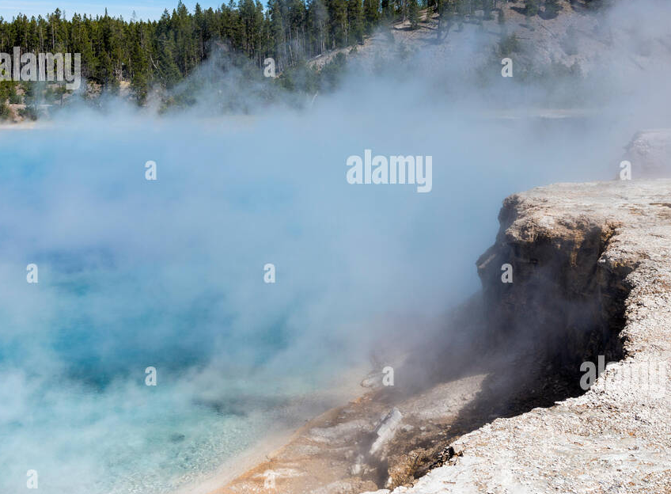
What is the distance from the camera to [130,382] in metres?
13.9

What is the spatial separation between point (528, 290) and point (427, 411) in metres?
2.45

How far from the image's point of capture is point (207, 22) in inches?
2891

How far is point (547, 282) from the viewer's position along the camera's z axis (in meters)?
10.0

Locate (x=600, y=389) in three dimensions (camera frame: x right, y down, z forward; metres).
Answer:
(1.98, 1.07, 5.24)

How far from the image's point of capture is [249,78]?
61.4 metres

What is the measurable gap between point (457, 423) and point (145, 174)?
31063 mm

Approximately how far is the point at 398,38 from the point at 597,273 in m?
60.6

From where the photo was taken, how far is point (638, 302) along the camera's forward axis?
6687mm

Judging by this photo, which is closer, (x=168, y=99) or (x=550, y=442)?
(x=550, y=442)

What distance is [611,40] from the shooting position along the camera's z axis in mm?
59842

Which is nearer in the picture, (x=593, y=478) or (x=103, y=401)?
(x=593, y=478)

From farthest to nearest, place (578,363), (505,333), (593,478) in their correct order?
(505,333) > (578,363) > (593,478)

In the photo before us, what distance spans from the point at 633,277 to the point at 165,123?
5339 centimetres

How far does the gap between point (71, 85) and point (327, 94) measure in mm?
24362

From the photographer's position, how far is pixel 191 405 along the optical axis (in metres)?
12.7

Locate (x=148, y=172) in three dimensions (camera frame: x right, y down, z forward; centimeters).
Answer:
(-942, -377, 3664)

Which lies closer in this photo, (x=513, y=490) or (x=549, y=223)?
(x=513, y=490)

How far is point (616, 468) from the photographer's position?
4074 millimetres

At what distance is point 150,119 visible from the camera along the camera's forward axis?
192 feet

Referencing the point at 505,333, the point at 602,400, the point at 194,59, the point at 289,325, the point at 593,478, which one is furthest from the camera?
the point at 194,59

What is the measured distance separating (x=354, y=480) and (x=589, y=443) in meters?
5.01

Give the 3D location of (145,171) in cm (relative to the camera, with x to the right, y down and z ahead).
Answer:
(-991, -400, 3808)
